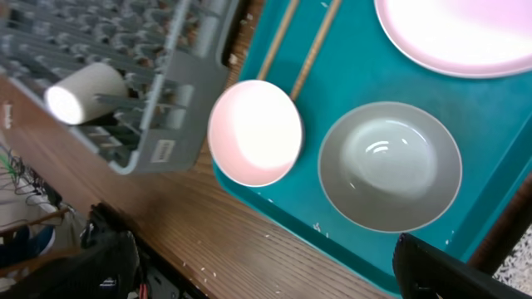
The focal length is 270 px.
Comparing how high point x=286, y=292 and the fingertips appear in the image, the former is lower.
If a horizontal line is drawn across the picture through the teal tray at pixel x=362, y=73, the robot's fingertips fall below it.
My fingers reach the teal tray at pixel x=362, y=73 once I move 10.7 cm to the right, 2.4 cm up and 23.1 cm forward.
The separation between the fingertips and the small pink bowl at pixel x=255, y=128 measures 24.9 cm.
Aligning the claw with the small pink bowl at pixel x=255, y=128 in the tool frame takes 1.2 cm to the left and 4.6 cm down.
